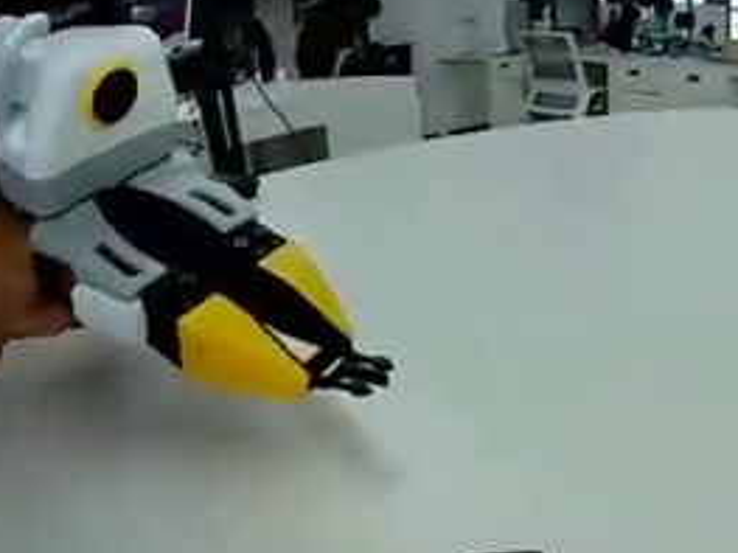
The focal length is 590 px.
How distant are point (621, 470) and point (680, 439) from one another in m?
0.029

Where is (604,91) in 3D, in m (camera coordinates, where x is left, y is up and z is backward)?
(-1.304, 1.122, -3.160)

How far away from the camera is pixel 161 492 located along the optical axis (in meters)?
0.200

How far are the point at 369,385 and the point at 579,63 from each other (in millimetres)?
3387

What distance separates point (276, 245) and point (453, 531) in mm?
133

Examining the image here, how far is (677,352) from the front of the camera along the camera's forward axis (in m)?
0.235

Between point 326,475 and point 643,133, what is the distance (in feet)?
2.622

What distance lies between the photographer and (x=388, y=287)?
0.346 m

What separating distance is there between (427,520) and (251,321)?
3.61 inches

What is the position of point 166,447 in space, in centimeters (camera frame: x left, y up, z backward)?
(8.5, -6.5, -22.7)

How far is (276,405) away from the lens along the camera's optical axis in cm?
24.4

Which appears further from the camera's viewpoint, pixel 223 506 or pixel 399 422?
pixel 399 422

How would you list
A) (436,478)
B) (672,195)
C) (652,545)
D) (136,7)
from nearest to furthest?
(652,545) < (436,478) < (672,195) < (136,7)

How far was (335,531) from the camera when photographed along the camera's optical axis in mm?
170

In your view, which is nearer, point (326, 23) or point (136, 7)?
point (136, 7)

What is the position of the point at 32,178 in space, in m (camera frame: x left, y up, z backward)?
(0.130, 0.041, -0.199)

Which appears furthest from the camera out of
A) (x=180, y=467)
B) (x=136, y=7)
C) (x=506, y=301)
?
(x=136, y=7)

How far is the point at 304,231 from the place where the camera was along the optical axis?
19.01 inches

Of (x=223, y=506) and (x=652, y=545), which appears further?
(x=223, y=506)

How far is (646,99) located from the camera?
287.1cm

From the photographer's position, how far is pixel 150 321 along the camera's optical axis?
0.676 ft

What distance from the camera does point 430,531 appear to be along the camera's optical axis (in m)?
0.164

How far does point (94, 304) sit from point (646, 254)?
1.034 feet
